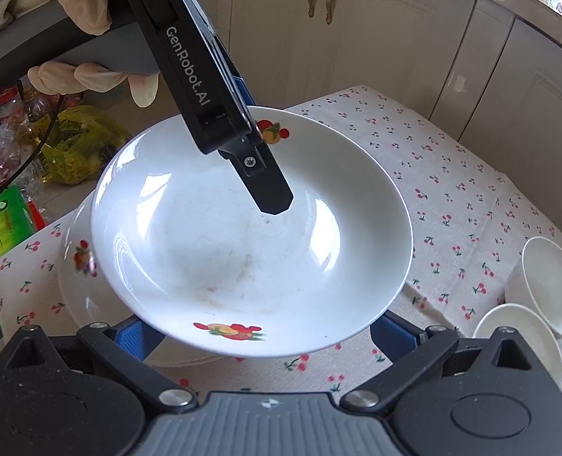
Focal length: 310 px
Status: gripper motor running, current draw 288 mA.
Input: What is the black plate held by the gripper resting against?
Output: The held plate is white, not black.
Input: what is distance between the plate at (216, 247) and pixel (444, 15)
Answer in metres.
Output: 0.658
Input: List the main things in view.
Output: White plates, white cups, patterned tablecloth, robot grippers, cabinets, plastic packets
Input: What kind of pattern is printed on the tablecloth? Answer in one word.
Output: Floral
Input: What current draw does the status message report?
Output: 288 mA
